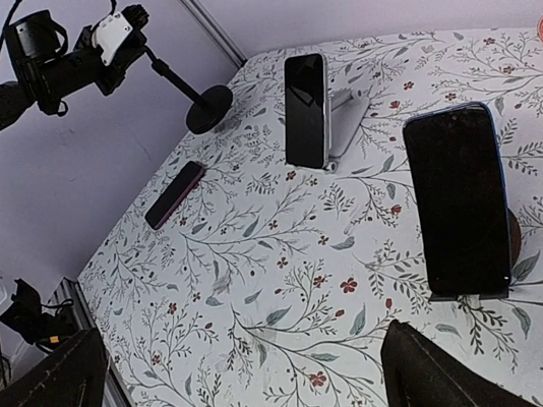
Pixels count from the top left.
(1) In the displayed image, does the phone stand at column 516, row 231 lie down or up relative to the black phone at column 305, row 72?
Solution: down
(2) In the frame, are the gripper jaws left or right of the black phone?
Solution: left
(3) right or left: where does the black phone have to go to get to the phone stand at column 516, row 231?
Solution: right
(4) What is the depth of the phone stand at column 516, row 231 relative to the black phone, as seen from the camera: closer or farther?
Solution: closer
